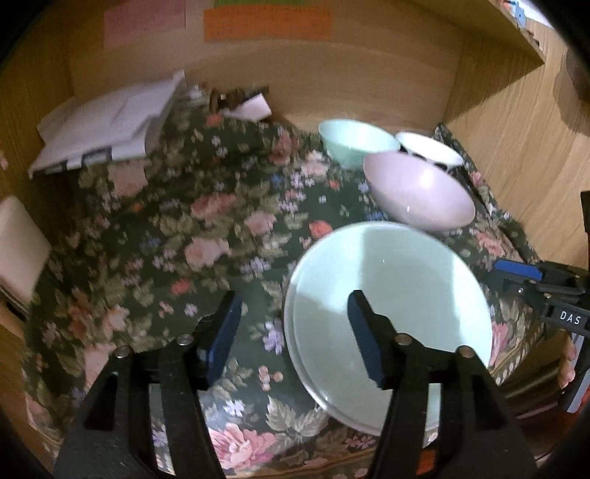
For the large pink bowl at (420, 191) and the pale green plate at (391, 294), how much farther from the camera is the first? Use a full sentence.
Measured from the camera, the large pink bowl at (420, 191) sits behind the pale green plate at (391, 294) by 10.0 centimeters.
how far away is the small green bowl at (354, 142) from the camera in this shot
Use a full sentence.
The distance from the camera to the small green bowl at (354, 142) is 40.2 centimeters.
Would you say the floral cloth at (166, 235) sits under 40 centimeters away from the camera? Reply YES or NO.
YES.
Give me the range from the camera to the spot at pixel (411, 175). Use a full sentence.
The range from the camera to the spot at pixel (411, 175) is 29.7 centimeters.
What's the z-distance of the spot at pixel (146, 191) from the camera? Use a full sentence.
Seen from the camera, the spot at pixel (146, 191) lies at a depth of 24.6 centimeters.
